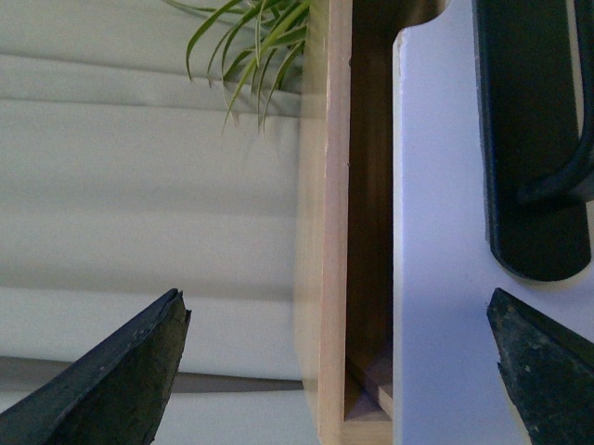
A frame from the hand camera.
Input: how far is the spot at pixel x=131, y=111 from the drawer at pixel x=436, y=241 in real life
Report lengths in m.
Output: 0.44 metres.
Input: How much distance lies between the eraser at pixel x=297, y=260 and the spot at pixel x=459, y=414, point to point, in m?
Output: I'd need a view that shows the eraser, and this one doesn't.
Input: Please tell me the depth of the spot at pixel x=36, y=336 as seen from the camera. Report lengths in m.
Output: 0.41 metres.
